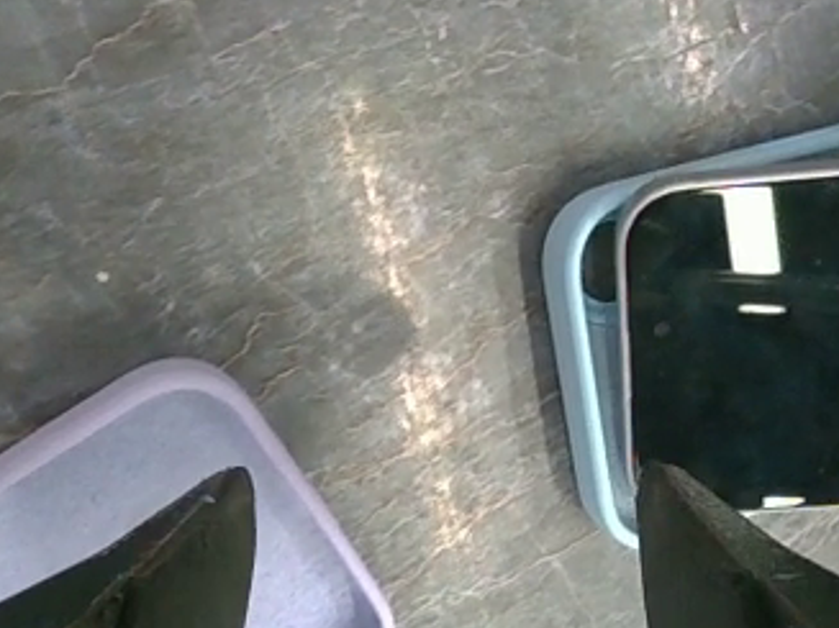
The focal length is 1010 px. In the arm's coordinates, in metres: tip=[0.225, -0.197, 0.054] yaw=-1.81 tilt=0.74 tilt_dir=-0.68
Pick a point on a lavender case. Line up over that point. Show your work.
Lavender case: at (57, 498)
Spot straight below the gripper: (359, 417)
Offset right in the picture ≈ -0.055 m
Offset up in the picture ≈ -0.008 m
Picture right, in the arm's axes = (cos(yaw), sin(yaw)) = (cos(-1.81), sin(-1.81)) = (-0.237, -0.972)
Picture up, in the arm's axes = (-sin(yaw), cos(yaw)) = (0.972, -0.237)
Move = offset right × picture right + offset up × picture up = -0.055 × (-0.237, -0.972) + (-0.008) × (0.972, -0.237) = (0.005, 0.055) m
New position = tip + move = (0.225, -0.197) + (0.005, 0.055) = (0.230, -0.142) m
Distance to move = √(0.005² + 0.055²) = 0.055 m
Lined up before moving (within 0.02 m)? 0.055 ≥ 0.02, so no
